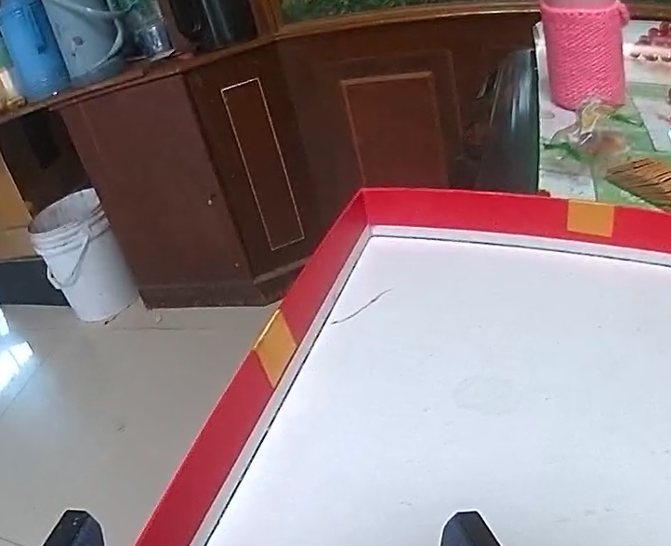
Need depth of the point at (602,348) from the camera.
Approximately 22.3 cm.

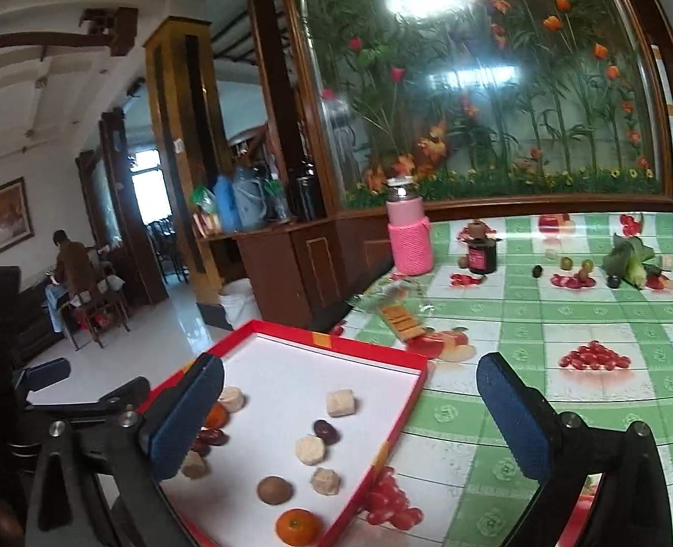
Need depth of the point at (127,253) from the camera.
Approximately 305.0 cm.

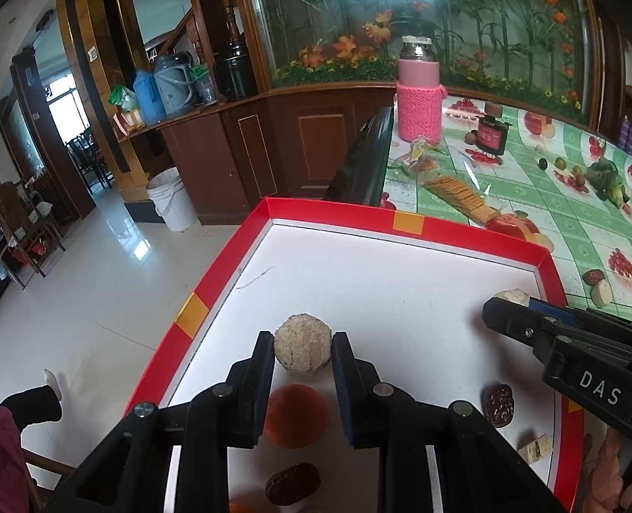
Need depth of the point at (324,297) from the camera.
Approximately 18.3 cm.

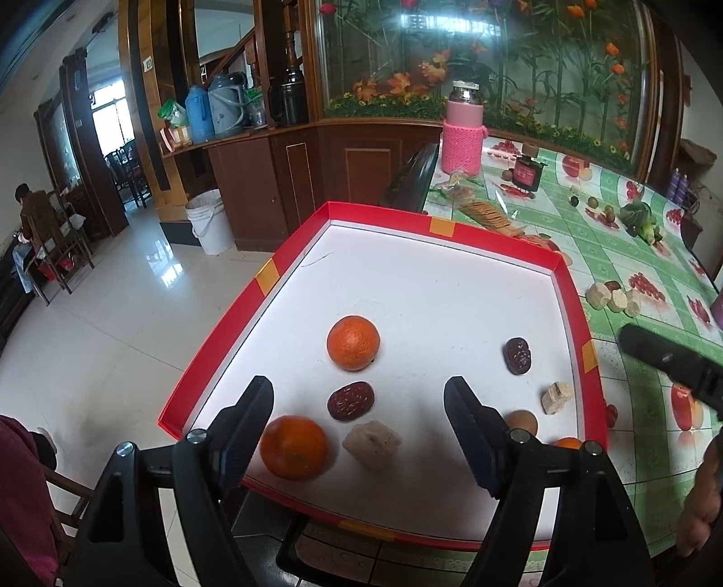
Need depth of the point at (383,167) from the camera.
Approximately 125.4 cm.

